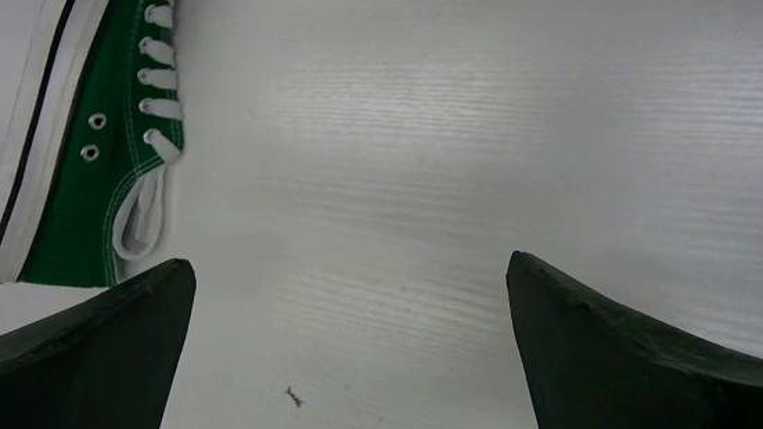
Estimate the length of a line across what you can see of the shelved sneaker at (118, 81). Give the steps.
Physical size ≈ 7.8 cm
Endpoints: (28, 56), (178, 98)
Size in pixels = √((178 - 28)² + (98 - 56)²) = 156 px
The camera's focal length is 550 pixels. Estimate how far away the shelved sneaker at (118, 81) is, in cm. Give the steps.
Distance = focal length · physical size / size in pixels = 550 · 7.8 / 156 = 27.5 cm
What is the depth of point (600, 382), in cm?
9.1
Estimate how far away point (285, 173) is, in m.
0.29
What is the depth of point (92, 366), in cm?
9.4
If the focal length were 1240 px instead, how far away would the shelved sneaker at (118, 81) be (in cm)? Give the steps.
Distance = focal length · physical size / size in pixels = 1240 · 7.8 / 156 = 62.0 cm
